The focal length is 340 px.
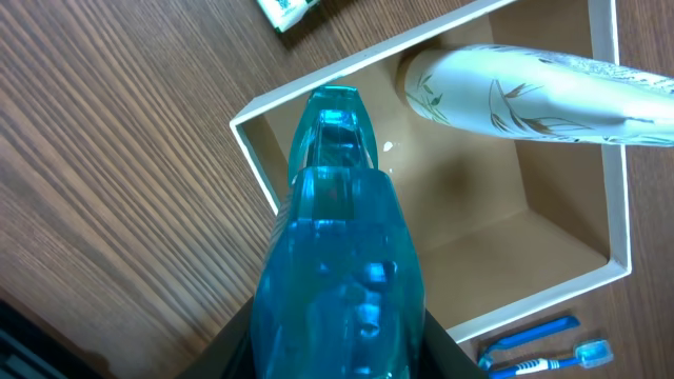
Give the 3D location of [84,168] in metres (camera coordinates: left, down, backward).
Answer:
(0.192, -0.016, -0.257)

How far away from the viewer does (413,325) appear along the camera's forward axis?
0.066 m

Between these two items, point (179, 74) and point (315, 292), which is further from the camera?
point (179, 74)

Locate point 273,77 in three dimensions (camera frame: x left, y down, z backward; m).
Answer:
(0.047, -0.082, -0.249)

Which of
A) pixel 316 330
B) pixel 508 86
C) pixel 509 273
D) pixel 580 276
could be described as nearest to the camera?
pixel 316 330

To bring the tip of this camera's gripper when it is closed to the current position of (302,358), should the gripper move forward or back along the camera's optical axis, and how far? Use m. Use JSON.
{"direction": "back", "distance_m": 0.036}

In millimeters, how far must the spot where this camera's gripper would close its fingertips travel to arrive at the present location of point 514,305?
190

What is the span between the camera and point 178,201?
27.4 centimetres

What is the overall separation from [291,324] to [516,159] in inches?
11.31

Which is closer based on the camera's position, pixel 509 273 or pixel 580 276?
pixel 580 276

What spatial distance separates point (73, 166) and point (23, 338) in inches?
6.99

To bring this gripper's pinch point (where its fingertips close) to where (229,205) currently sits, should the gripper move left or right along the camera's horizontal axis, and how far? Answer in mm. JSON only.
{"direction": "left", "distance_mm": 88}

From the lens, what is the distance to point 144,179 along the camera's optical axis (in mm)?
265

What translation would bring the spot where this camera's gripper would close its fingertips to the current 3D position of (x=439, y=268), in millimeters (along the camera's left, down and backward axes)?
(-90, 35, -203)

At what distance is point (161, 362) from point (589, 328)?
455 millimetres

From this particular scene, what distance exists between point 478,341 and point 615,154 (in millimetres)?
253

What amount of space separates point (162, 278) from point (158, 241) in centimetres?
3.7

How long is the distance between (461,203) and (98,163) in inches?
11.68

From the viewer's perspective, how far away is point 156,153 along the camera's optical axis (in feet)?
0.849

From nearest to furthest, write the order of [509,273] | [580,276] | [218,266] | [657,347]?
[580,276] → [509,273] → [218,266] → [657,347]

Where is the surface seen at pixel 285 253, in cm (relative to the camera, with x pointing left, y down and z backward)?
(1.0, 1.2, -6.4)

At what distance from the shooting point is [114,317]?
12.08 inches

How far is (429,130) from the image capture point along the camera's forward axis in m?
0.275

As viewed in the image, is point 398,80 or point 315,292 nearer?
point 315,292

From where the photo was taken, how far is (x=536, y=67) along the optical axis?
0.109 metres

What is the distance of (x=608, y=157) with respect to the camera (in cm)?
19.5

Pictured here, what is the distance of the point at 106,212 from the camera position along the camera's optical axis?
27.1cm
